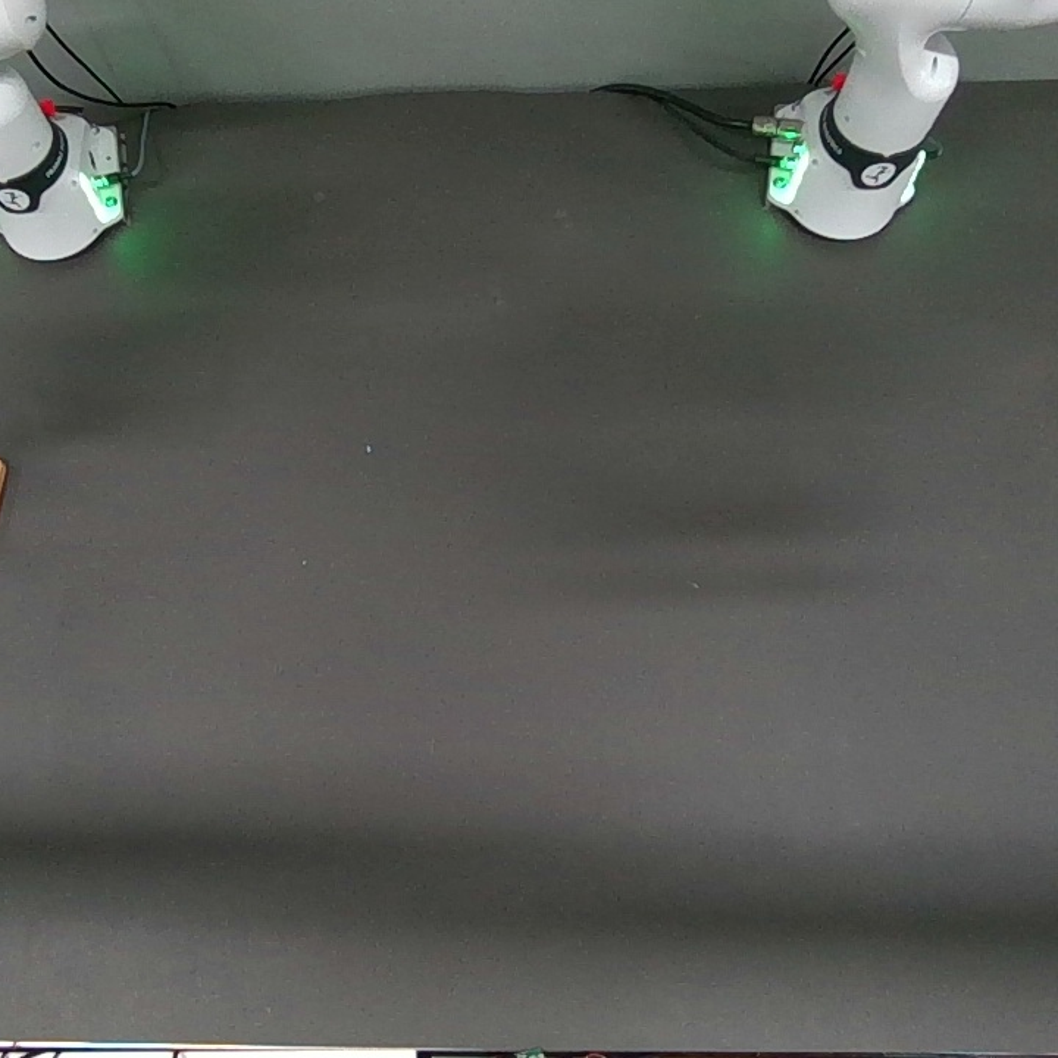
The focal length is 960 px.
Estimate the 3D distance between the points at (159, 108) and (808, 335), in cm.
93.2
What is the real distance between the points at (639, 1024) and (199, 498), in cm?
73.5
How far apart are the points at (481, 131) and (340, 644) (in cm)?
73.1
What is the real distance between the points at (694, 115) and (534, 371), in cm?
44.1
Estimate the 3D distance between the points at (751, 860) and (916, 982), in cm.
18.2
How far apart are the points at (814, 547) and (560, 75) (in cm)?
73.8
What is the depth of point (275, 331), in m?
1.22
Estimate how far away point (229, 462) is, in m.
1.16
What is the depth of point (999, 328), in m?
1.17
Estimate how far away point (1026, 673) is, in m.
1.02
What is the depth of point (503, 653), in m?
1.06
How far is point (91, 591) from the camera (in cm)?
110.3
